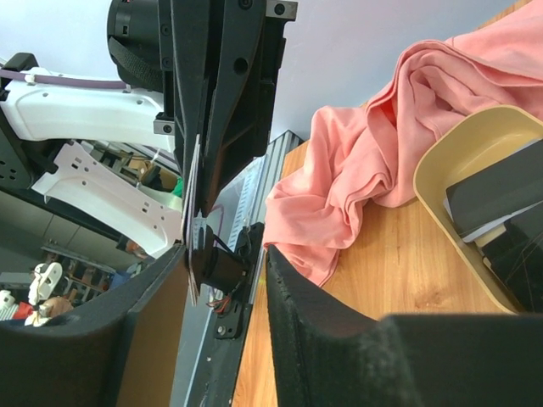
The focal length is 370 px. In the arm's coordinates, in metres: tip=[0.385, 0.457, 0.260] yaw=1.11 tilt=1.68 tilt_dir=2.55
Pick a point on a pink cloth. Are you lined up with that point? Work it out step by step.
Pink cloth: pixel (518, 64)
Where the gripper would land if lowered straight down: (486, 391)
Offset right in the image ≈ 0.163 m
Offset up in the image ≈ 0.237 m
Image right, in the arm's axes = (cos(yaw), sin(yaw)) = (cos(1.11), sin(1.11)) = (0.445, 0.896)
Image up, in the arm's axes = (-sin(yaw), cos(yaw)) = (-0.896, 0.445)
Move = offset right × image right + offset up × image up = 0.163 × (0.445, 0.896) + 0.237 × (-0.896, 0.445) = (-0.140, 0.252) m
Target = tip + move = (0.385, 0.457) + (-0.140, 0.252) = (0.245, 0.709) m
Length of the move = √((-0.140)² + 0.252²) = 0.288 m
Lined up (within 0.02 m)? 0.288 ≥ 0.02, so no
